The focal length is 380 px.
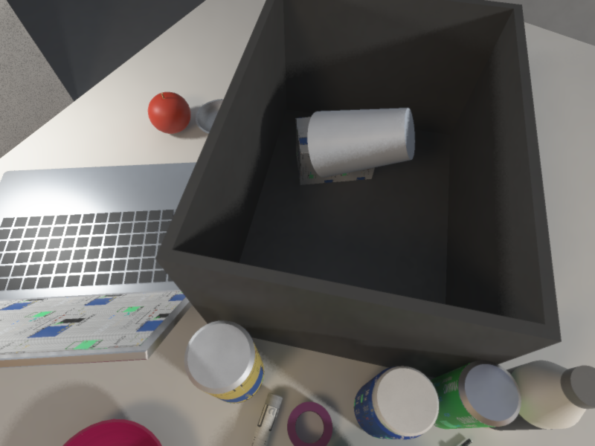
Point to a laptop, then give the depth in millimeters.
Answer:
(87,263), 519 millimeters

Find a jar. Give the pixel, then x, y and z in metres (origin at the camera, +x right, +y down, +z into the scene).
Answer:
(396, 404), at (0.085, 0.156, 0.329)

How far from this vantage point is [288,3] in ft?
1.657

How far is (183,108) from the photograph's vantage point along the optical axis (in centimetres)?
61.1

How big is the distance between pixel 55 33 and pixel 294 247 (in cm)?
191.5

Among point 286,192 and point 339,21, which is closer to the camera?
point 339,21

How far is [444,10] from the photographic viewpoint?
47.1cm

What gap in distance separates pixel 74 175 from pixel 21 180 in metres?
0.078

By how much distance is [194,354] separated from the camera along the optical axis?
0.356m

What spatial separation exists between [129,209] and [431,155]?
47.3cm

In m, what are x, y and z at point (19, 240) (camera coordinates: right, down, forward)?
(-0.388, 0.024, 0.536)

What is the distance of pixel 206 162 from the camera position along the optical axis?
343mm

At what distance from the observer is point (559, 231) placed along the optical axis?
21.92 inches

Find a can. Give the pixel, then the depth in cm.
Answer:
(224, 362), 35.3 cm

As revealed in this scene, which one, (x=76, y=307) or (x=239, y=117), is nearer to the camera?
(x=239, y=117)

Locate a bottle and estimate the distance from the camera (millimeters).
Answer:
(551, 395), 313 millimeters

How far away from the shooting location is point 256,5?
2.702 ft

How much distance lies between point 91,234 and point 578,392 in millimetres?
571

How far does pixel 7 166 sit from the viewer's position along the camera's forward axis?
61.5 cm

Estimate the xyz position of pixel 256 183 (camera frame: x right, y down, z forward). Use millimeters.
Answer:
(-58, -57, 548)

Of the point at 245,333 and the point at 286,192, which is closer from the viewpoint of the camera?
the point at 245,333
